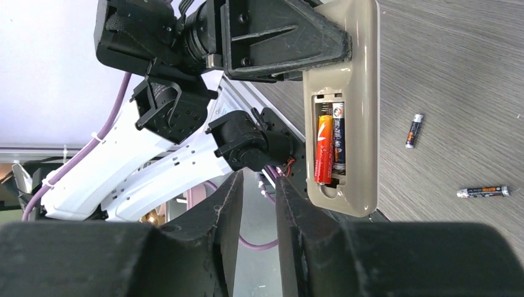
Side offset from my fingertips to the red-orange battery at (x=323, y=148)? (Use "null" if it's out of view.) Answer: right 40 mm
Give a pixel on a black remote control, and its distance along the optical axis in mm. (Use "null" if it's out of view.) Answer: null
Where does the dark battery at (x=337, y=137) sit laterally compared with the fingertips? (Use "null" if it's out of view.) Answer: right 48 mm
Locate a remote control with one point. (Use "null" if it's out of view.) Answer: (x=343, y=105)
